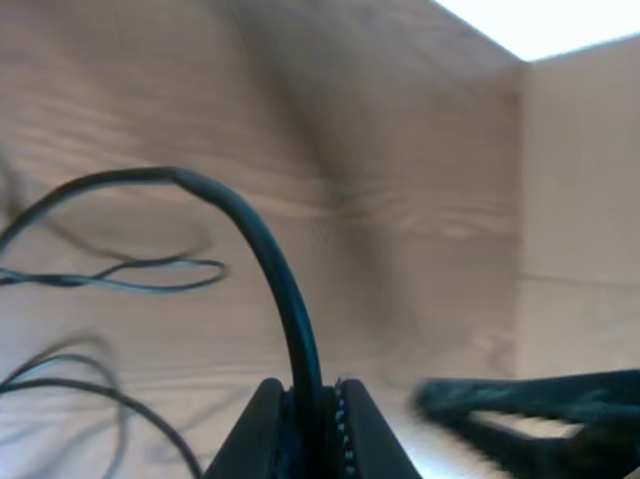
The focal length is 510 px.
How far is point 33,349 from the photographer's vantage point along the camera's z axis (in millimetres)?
381

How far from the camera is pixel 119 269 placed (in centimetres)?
42.7

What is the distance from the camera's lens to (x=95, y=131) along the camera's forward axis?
0.410m

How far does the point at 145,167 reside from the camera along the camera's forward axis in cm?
44.1

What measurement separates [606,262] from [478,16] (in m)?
0.456

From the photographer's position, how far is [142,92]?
439 mm

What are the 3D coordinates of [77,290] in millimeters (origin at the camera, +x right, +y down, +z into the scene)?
(-195, 40, 403)

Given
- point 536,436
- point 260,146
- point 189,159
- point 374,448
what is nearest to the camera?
point 374,448

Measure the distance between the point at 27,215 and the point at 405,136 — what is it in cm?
48.8

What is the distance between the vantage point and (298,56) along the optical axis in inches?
22.19

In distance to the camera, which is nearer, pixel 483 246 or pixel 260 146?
pixel 260 146

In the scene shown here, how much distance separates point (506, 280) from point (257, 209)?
22.59 inches

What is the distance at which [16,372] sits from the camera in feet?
1.228

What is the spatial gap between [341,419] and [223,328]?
1.434ft

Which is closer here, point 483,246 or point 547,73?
point 483,246

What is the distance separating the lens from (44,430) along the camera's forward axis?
1.273 ft

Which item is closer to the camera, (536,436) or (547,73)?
(536,436)

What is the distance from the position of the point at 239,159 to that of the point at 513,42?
0.629m

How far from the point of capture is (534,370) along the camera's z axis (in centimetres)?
92.5

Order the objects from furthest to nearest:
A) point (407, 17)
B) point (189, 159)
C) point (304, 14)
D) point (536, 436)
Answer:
point (407, 17) > point (304, 14) > point (189, 159) > point (536, 436)

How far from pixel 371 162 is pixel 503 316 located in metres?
0.440

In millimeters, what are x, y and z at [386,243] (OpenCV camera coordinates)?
(89, 5, 678)

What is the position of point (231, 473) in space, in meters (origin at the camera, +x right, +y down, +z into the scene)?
(-0.011, 0.028, 0.062)
